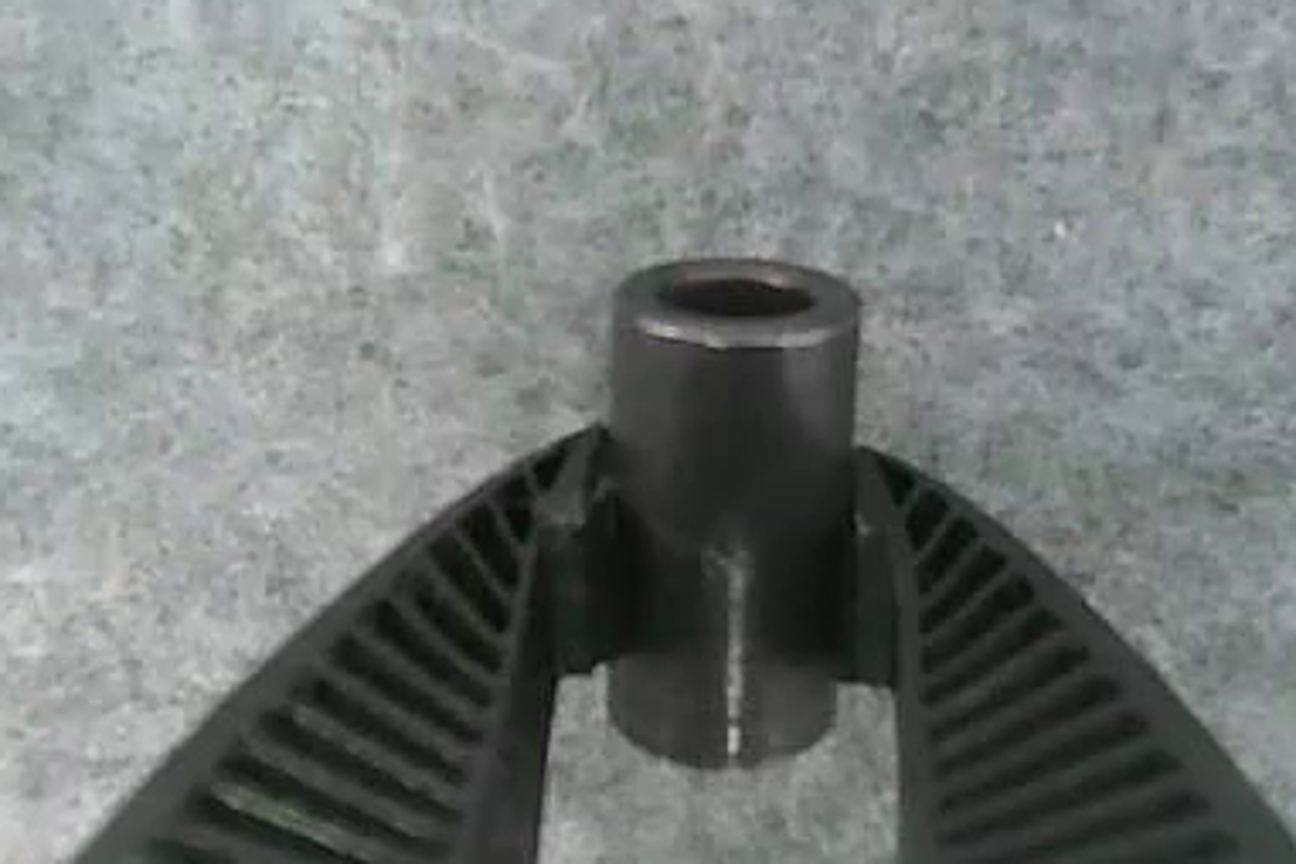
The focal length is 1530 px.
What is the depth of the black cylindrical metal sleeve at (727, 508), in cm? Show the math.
Physical size ≈ 4.0 cm
Edge pixels: (717, 767), (737, 260)
Size in pixels = √((737 − 717)² + (767 − 260)²) = 507 px
Distance from the camera = focal length × physical size ÷ size in pixels = 1530 × 4.0 ÷ 507 = 12.1 cm
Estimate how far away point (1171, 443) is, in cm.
14.0
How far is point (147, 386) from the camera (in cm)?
14.4
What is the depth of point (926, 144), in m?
0.142
